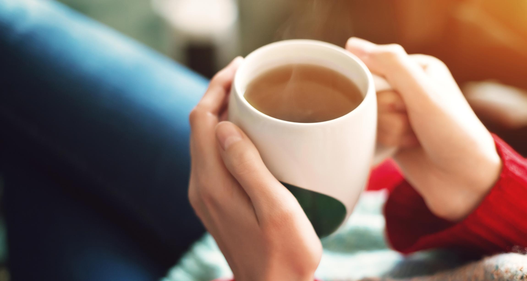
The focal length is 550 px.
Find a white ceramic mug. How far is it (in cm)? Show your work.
Pixel: (314, 145)
Edge pixels: (279, 43), (345, 218)
Size in the image = √((345 - 279)² + (218 - 43)²) = 187 px
Actual size ≈ 10.6 cm
Depth = focal length · actual size / size in the image = 550 · 10.6 / 187 = 31.2 cm
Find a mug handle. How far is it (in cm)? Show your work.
Pixel: (381, 148)
Edge pixels: (380, 76), (383, 159)
Size in the image = √((383 - 380)² + (159 - 76)²) = 83 px
Actual size ≈ 5.4 cm
Depth = focal length · actual size / size in the image = 550 · 5.4 / 83 = 35.8 cm
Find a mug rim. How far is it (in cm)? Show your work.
Pixel: (304, 42)
Edge pixels: (234, 77), (372, 81)
Size in the image = √((372 - 234)² + (81 - 77)²) = 138 px
Actual size ≈ 8.3 cm
Depth = focal length · actual size / size in the image = 550 · 8.3 / 138 = 33.1 cm
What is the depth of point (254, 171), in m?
0.297
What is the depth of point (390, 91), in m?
0.337
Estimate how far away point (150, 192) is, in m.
0.457
